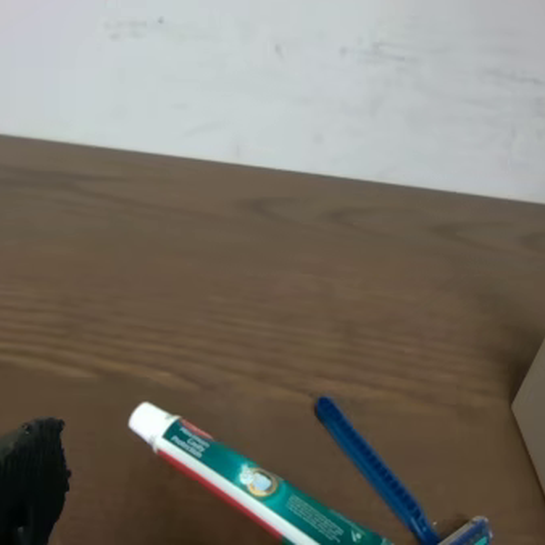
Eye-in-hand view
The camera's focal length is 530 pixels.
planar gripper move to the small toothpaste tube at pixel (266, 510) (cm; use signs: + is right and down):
(-2, 14)
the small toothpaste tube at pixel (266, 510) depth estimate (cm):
24
